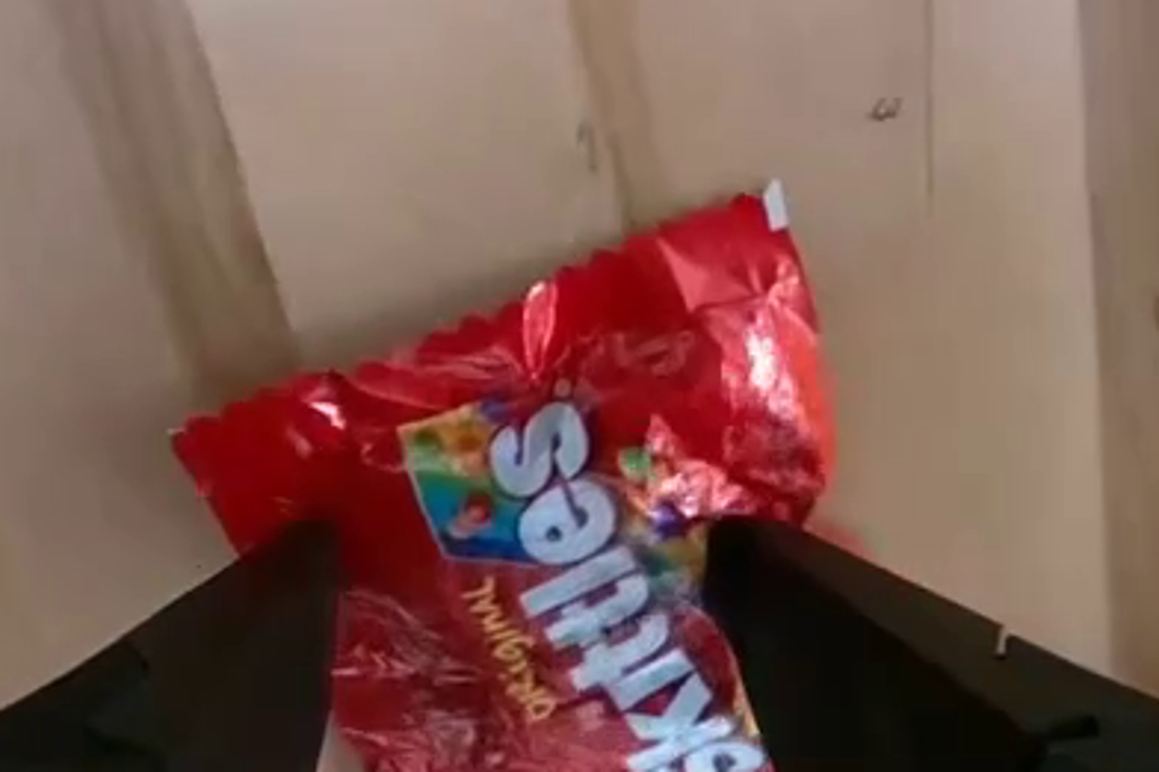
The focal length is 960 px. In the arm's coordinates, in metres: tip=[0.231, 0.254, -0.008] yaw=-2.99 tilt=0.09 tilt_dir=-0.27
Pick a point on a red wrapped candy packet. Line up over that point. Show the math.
Red wrapped candy packet: at (527, 569)
Going straight down, the gripper lands at: (549, 553)
Gap right in the picture ≈ -0.002 m
Gap up in the picture ≈ 0.000 m
Picture right, in the arm's axes = (cos(yaw), sin(yaw)) = (cos(-2.99), sin(-2.99)) = (-0.989, -0.151)
Picture up, in the arm's axes = (-sin(yaw), cos(yaw)) = (0.151, -0.989)
Move = gap right × picture right + gap up × picture up = -0.002 × (-0.989, -0.151) + 0.000 × (0.151, -0.989) = (0.002, 0.000) m
Goal = tip + move = (0.231, 0.254) + (0.002, 0.000) = (0.233, 0.254) m
Length of the move = √(0.002² + 0.000²) = 0.002 m
Lined up already (within 0.02 m)? 0.002 < 0.02, so yes
